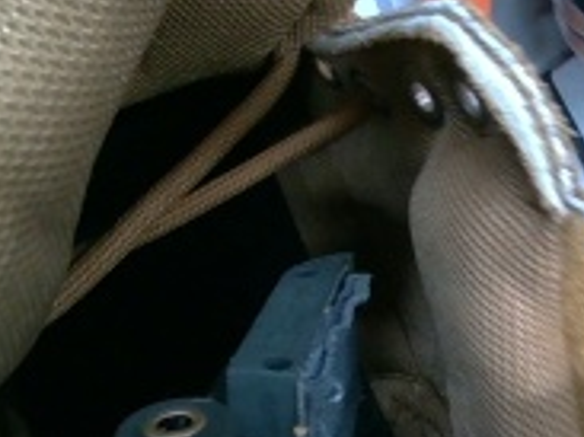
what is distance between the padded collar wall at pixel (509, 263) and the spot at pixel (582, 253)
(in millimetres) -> ~8 millimeters
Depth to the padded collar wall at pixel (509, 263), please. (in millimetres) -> I'd estimate 77 millimeters.
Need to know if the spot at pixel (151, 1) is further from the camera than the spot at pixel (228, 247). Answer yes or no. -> no
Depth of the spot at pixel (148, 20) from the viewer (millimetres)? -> That's 69 millimeters.
